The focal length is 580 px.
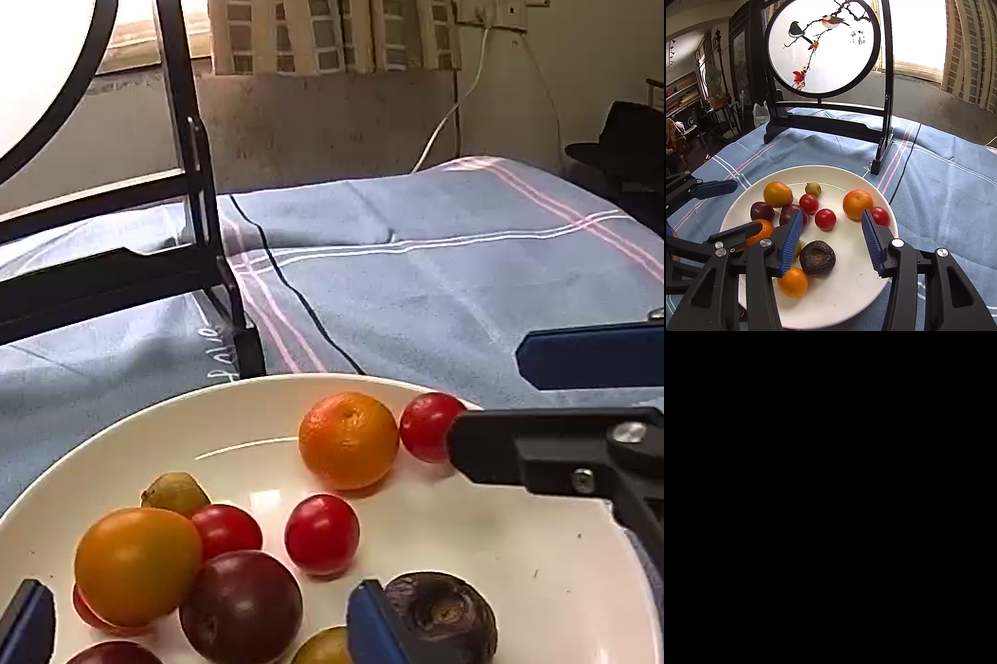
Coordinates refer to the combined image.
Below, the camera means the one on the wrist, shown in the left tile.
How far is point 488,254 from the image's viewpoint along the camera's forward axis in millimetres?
487

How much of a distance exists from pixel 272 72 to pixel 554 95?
0.70m

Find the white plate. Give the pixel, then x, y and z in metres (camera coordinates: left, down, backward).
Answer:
(587, 582), at (-0.104, 0.089, -0.196)

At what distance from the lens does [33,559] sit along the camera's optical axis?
19.3cm

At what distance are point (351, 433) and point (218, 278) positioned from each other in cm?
17.2

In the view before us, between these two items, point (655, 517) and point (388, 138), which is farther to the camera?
point (388, 138)

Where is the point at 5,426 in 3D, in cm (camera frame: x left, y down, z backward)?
(18.9, 5.1, -29.9)

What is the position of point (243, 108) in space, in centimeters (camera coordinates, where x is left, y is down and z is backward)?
(14.3, -41.5, -101.1)

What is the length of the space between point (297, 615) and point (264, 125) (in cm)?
99.4

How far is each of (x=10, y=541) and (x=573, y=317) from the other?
1.252 ft

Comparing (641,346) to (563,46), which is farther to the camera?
(563,46)

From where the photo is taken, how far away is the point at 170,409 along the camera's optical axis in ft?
0.85

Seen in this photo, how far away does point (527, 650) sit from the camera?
18.4 cm

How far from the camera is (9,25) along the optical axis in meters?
0.27

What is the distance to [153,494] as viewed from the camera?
217mm

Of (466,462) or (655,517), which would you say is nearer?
(655,517)

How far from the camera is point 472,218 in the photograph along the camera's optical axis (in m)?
0.56

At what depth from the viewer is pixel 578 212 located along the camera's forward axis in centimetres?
56.7
